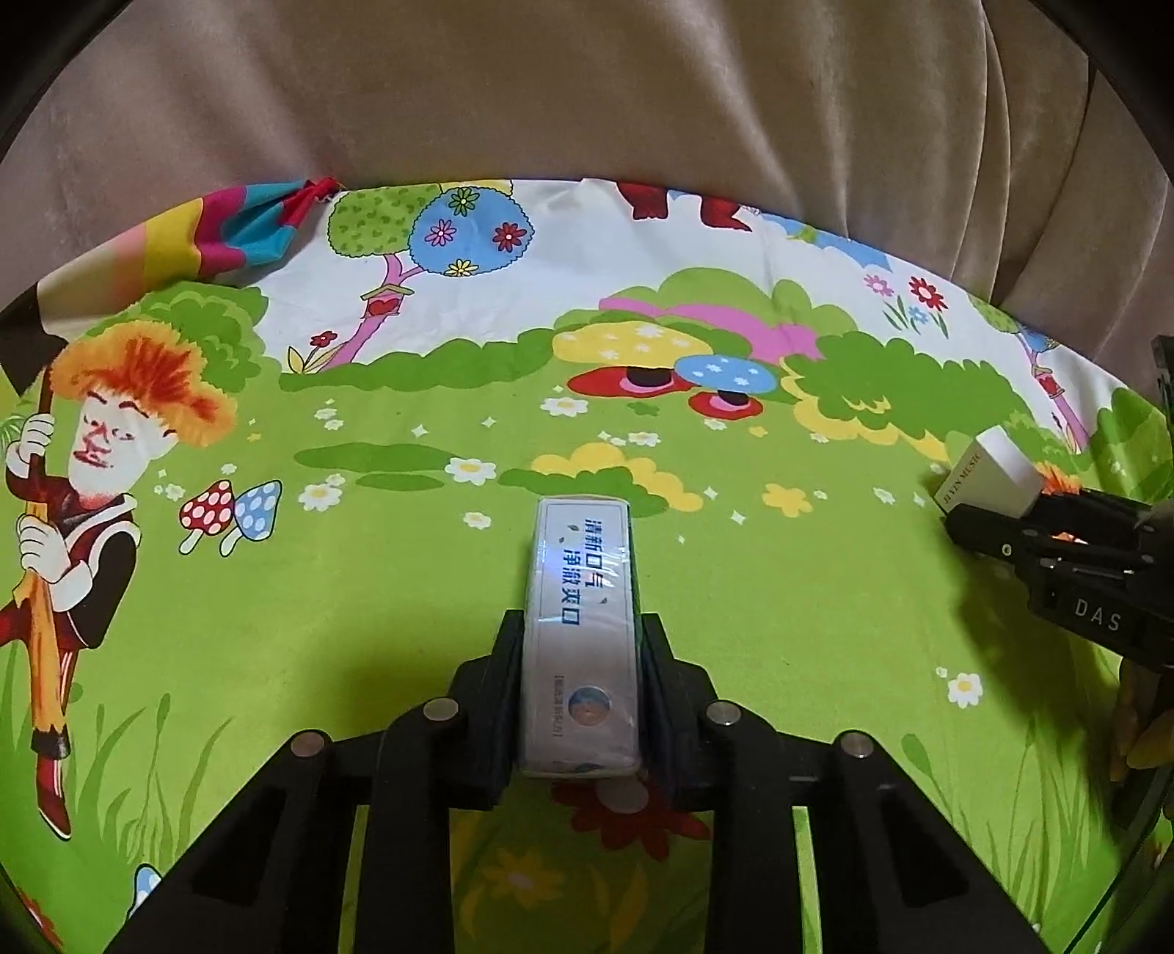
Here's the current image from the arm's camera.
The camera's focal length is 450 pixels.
**Question:** Depth of the slim box located at (580, 573) from the viewer? A rough figure will do.
**Answer:** 0.11 metres

**Question:** What's the distance to the bright cartoon-print cloth located at (331, 588) from the camera position? A rough figure will do.
**Answer:** 0.13 metres

